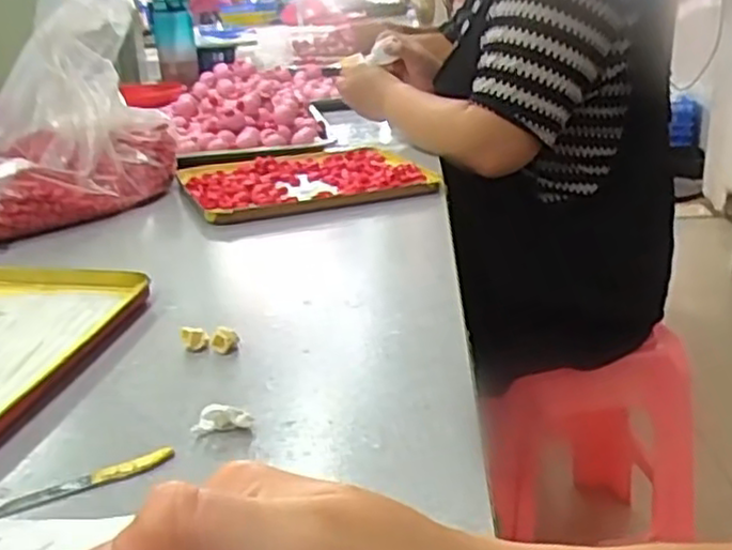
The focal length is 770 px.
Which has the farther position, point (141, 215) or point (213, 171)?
point (213, 171)

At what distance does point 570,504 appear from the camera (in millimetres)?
1411

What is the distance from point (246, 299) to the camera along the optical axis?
533mm

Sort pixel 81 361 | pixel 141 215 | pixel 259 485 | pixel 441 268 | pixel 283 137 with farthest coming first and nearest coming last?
pixel 283 137 > pixel 141 215 > pixel 441 268 > pixel 81 361 > pixel 259 485

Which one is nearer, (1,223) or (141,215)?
(1,223)

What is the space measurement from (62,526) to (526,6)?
0.717 meters

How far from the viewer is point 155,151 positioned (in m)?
0.804

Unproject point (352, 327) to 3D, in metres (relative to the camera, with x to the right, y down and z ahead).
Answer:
(-0.009, 0.033, 0.481)

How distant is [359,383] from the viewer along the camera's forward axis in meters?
0.415

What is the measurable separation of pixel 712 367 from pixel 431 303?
174.8cm

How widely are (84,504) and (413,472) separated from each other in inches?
5.54

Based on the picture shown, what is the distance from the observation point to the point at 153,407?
398 millimetres

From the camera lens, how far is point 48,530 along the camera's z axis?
306mm

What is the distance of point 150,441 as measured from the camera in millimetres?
370

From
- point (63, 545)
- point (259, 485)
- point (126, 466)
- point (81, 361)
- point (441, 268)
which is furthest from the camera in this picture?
point (441, 268)

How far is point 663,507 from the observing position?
1159mm

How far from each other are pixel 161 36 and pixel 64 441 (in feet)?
4.200

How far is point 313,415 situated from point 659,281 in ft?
2.523

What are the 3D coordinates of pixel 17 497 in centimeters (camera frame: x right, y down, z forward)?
(-15.0, 9.6, 33.2)

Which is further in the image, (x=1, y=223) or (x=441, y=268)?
(x=1, y=223)

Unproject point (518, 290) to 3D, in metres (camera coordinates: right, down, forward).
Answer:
(0.200, 0.020, 1.005)

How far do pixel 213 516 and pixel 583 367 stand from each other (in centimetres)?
95.6

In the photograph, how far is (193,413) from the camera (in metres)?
0.392
